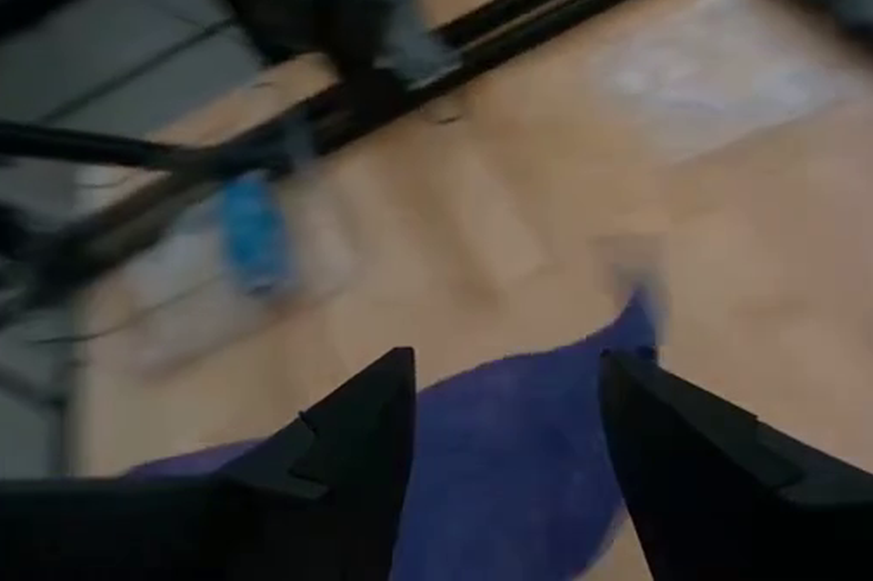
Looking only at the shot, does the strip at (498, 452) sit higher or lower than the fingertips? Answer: lower
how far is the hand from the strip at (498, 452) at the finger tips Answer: 26.7 cm
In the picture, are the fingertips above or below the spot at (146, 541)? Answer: above
